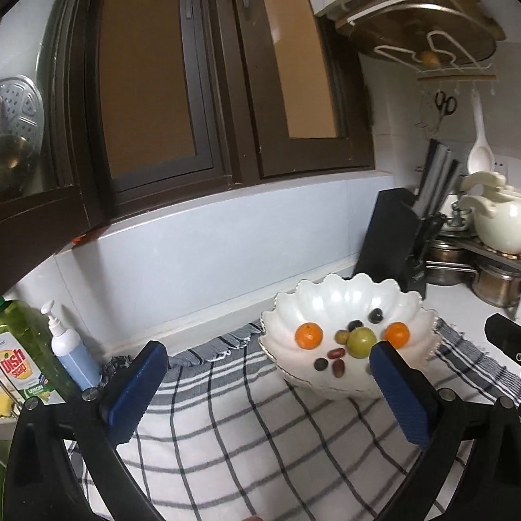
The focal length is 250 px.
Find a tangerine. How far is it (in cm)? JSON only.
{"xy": [308, 335], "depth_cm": 37.8}
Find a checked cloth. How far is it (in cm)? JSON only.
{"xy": [255, 441], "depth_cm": 25.6}
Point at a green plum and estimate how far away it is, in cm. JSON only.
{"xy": [362, 342], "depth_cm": 33.7}
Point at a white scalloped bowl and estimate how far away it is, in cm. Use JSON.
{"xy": [412, 309], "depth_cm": 36.9}
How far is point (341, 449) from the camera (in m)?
0.228
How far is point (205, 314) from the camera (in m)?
0.445
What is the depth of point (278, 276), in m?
0.498
